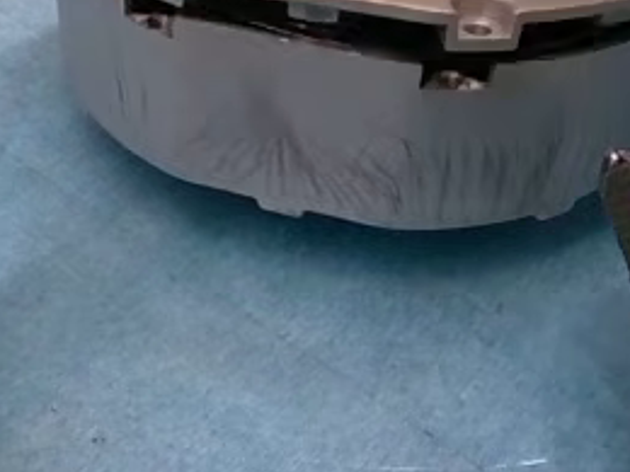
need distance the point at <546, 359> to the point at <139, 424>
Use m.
Around 0.049 m, point to point.
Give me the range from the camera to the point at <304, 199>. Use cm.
Close to 12.0 cm.
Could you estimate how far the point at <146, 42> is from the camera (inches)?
It's about 4.4 in away.
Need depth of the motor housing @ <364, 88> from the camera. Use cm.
The motor housing @ <364, 88> sits about 10.8 cm away.
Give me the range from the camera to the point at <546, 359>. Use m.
0.121 m or so.
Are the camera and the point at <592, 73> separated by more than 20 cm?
No.
